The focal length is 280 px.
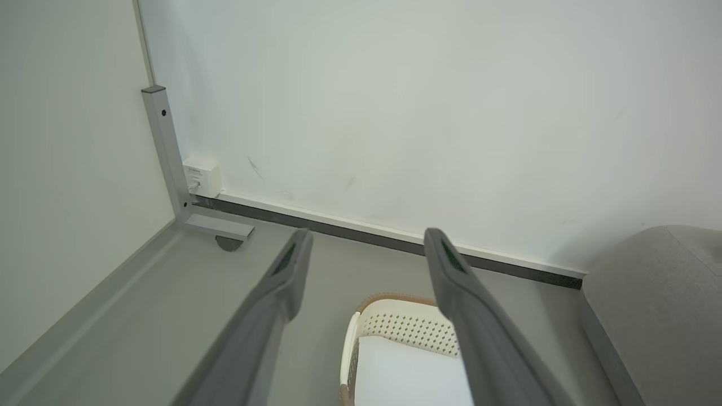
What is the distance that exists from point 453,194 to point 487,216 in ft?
0.370

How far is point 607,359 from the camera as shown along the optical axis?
0.561 meters

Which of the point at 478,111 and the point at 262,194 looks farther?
the point at 262,194

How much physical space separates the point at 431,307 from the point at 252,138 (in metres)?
0.587

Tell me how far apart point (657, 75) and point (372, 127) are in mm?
573

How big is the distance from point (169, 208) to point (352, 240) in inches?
18.95

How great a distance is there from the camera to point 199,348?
51.8cm

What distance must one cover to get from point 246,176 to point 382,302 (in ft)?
1.741

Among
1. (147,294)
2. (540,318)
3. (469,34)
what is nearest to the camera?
(469,34)

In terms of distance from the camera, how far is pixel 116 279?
53.4 centimetres

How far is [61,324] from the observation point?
437 mm

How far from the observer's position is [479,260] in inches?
31.95

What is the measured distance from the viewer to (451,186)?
70.0 centimetres

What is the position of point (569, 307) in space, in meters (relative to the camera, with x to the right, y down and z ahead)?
(0.584, 0.262, 0.753)

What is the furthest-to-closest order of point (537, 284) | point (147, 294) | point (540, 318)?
1. point (537, 284)
2. point (540, 318)
3. point (147, 294)

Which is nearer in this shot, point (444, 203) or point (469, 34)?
point (469, 34)

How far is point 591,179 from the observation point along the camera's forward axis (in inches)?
24.85

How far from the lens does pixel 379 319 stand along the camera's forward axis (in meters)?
0.525

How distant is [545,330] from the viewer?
68.1 centimetres

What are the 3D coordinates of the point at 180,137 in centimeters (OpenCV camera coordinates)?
(-49.2, -21.0, 73.5)

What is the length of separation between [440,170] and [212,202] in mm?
663

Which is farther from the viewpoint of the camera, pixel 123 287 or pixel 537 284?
pixel 537 284

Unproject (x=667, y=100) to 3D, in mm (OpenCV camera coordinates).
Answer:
(615, -230, 518)
